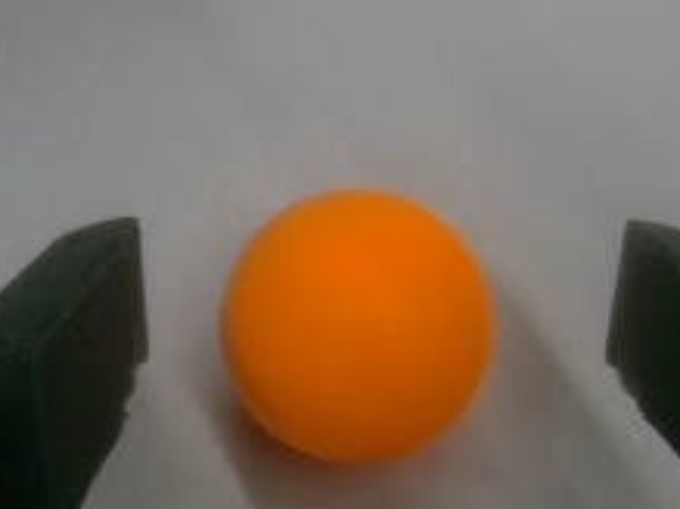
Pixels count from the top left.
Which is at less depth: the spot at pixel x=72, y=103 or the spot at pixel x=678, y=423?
the spot at pixel x=678, y=423
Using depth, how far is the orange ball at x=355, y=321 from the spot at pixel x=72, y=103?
10.2 cm
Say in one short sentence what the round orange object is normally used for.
It looks like a ball, which is normally used for playing games or sports.
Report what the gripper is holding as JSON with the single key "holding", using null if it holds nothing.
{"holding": null}
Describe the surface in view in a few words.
A plain, light grey or white surface
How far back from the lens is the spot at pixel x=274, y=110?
15.2 cm
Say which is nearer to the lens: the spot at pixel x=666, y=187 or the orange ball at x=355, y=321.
the orange ball at x=355, y=321
